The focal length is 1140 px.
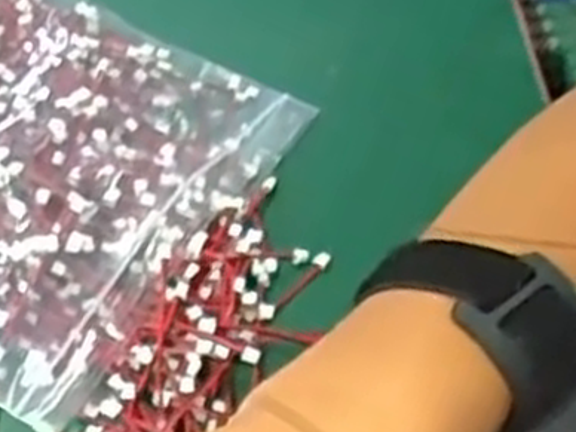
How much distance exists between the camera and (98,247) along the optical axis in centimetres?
36.7

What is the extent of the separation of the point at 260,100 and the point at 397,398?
0.177 m

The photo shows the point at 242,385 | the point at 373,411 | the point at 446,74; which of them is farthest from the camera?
the point at 446,74

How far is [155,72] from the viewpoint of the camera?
0.432m

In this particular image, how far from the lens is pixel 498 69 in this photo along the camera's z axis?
18.52 inches

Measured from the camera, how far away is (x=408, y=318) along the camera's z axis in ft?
1.000

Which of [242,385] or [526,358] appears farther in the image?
[242,385]

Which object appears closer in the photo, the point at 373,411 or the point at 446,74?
the point at 373,411

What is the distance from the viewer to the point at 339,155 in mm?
463

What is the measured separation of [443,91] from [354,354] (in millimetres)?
197

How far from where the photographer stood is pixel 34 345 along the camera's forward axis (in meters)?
0.363

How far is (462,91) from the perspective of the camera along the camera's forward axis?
0.469 metres

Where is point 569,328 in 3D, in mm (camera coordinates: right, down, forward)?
(73, 29, 308)

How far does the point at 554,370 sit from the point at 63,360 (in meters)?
0.148

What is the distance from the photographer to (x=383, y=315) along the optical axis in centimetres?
31.0

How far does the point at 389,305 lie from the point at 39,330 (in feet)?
0.398

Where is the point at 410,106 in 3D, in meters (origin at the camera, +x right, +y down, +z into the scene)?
(0.049, -0.045, 0.466)

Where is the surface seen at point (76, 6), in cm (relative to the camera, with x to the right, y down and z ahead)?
(-8.2, -8.1, 43.0)

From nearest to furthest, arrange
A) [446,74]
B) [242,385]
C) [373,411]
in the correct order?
[373,411] < [242,385] < [446,74]

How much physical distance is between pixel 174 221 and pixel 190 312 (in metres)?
0.035

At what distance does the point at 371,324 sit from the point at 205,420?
2.78 inches

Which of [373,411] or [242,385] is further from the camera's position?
[242,385]

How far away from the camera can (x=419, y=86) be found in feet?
1.542
